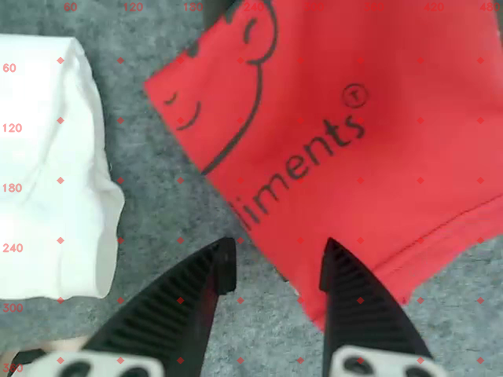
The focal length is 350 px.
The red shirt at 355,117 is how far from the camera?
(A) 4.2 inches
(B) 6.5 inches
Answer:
B
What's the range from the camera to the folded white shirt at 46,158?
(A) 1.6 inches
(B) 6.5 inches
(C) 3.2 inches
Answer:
B
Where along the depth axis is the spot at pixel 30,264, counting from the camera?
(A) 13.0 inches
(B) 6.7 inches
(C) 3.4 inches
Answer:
B
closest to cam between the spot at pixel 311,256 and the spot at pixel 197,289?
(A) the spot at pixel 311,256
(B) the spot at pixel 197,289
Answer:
B
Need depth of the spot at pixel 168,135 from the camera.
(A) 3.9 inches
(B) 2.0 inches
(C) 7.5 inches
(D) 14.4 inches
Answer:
C
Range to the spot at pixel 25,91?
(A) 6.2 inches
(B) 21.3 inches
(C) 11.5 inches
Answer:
A
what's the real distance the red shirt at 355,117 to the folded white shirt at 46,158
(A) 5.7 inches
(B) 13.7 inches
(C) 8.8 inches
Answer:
A
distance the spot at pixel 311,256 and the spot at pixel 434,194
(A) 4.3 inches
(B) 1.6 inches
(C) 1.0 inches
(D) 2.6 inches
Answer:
D
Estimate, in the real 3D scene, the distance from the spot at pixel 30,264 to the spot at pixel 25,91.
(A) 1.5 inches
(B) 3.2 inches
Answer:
B
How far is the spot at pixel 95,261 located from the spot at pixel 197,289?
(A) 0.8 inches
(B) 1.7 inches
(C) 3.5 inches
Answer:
C
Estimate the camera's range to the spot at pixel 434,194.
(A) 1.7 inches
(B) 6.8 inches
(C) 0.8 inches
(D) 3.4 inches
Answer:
B
